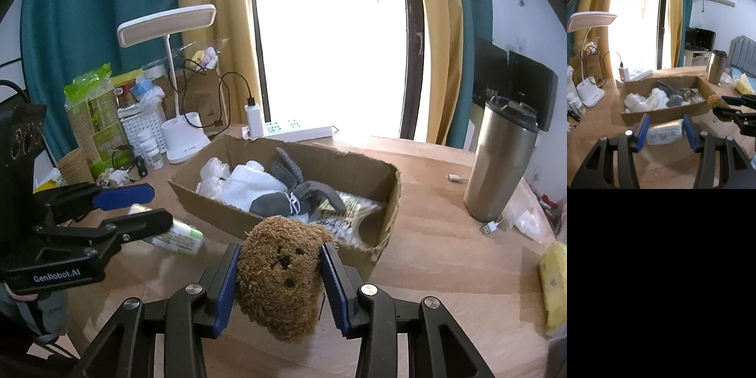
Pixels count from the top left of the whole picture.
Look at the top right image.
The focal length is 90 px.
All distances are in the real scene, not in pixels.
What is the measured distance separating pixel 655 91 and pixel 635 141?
0.164 metres

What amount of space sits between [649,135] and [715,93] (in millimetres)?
219

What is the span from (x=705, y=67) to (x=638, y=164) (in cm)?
65.4

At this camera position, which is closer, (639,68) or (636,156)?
(636,156)

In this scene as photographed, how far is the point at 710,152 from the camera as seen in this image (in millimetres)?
50

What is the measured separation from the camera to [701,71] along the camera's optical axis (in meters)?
0.502

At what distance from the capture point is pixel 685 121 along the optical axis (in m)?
0.107

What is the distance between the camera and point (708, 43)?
55.17 inches

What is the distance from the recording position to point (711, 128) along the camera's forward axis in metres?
0.211

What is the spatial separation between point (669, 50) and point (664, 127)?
0.975 m

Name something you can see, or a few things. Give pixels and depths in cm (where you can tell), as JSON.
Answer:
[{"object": "white tissue pack", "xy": [665, 133], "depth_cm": 10.2}, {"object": "cardboard box", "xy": [666, 114], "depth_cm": 20.3}, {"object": "plush", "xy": [717, 103], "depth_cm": 14.1}, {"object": "yellow tissue pack", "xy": [743, 85]}]

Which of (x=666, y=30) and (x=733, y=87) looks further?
(x=666, y=30)

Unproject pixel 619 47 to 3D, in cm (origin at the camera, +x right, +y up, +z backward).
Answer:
(-71.7, 78.1, -121.7)

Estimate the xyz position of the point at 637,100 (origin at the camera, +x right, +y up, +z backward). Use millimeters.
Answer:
(-60, -14, -221)

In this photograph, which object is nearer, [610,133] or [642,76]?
[610,133]

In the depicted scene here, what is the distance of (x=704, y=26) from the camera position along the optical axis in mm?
1400

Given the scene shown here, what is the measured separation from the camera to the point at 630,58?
1403mm

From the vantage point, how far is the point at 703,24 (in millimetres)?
1380
